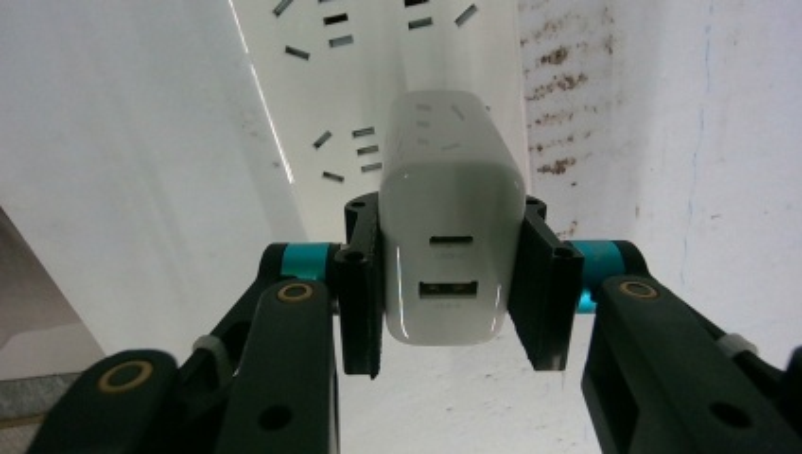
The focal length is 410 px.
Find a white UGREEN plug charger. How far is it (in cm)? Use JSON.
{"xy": [453, 193], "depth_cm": 8.7}
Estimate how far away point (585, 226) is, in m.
0.192
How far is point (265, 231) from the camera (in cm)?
18.7
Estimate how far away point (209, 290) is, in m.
0.199
